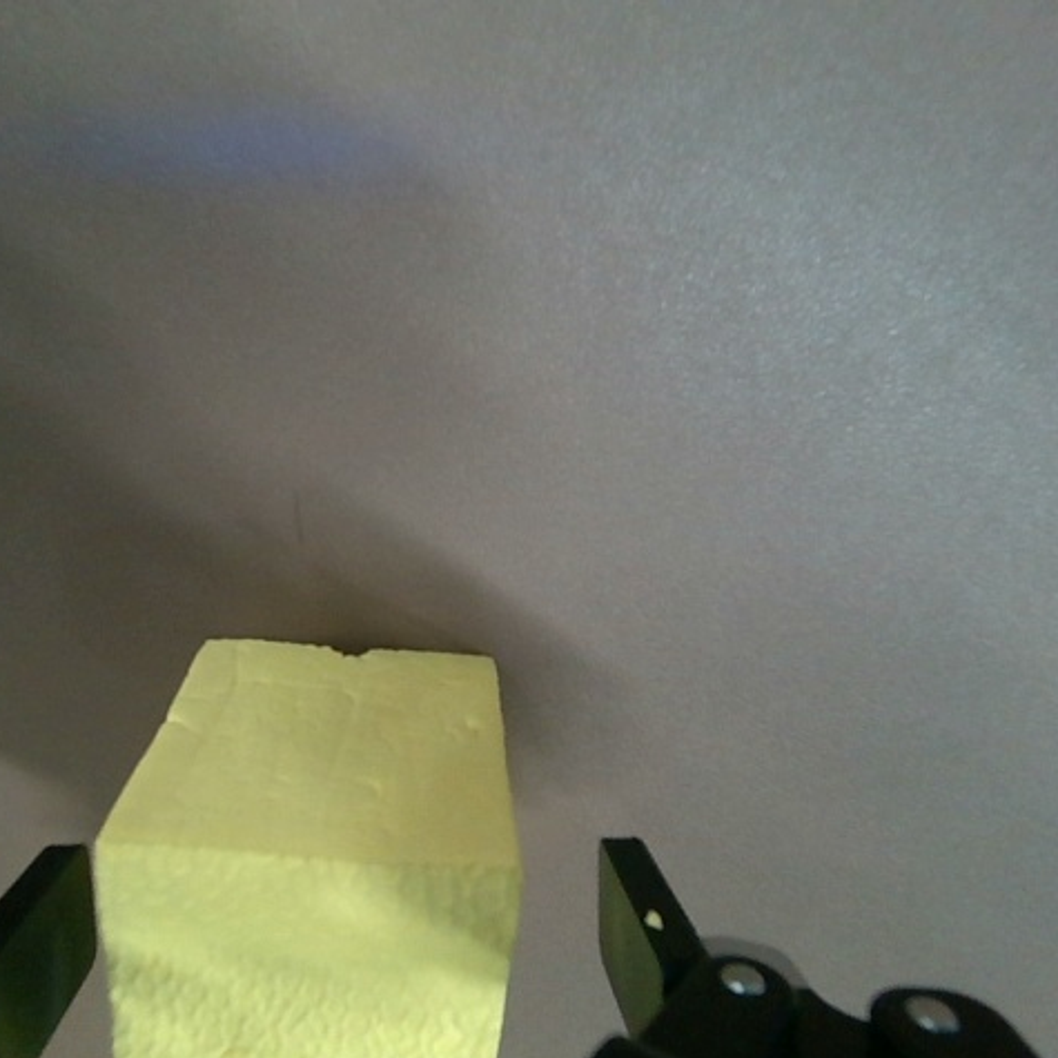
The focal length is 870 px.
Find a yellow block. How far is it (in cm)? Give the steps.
Pixel: (312, 878)
Opposite edges: (96, 855), (517, 855)
Size in pixels = 517 - 96 = 421 px
Physical size ~ 5.6 cm
Distance = focal length * physical size / size in pixels = 870 * 5.6 / 421 = 11.6 cm
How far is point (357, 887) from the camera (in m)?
0.114
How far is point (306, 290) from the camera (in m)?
0.148
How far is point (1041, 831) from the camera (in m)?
0.180
